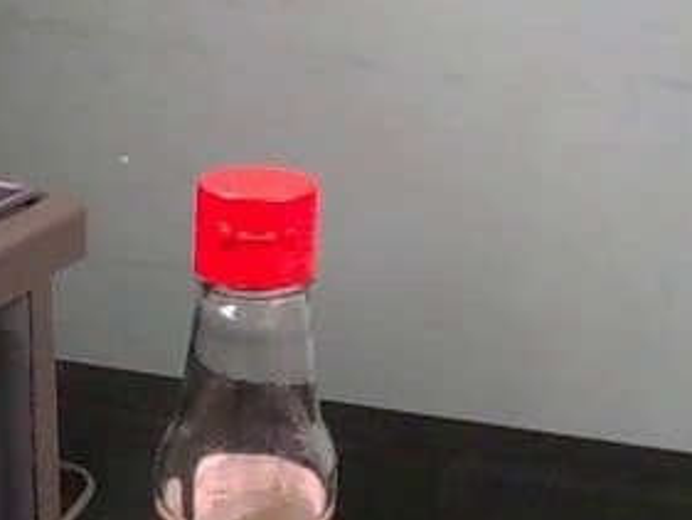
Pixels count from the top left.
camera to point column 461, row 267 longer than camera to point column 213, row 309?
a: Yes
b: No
a
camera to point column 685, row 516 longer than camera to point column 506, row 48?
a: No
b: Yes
a
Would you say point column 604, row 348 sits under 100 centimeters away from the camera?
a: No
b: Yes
b
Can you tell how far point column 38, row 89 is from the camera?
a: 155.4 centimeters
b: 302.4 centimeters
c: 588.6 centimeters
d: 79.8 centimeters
d
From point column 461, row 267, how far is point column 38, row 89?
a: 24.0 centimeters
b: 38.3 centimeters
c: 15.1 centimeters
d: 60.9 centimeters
b
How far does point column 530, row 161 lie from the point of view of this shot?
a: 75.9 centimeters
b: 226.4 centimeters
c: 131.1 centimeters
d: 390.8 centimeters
a
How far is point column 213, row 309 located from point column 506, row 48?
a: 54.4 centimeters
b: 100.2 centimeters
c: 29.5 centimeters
a
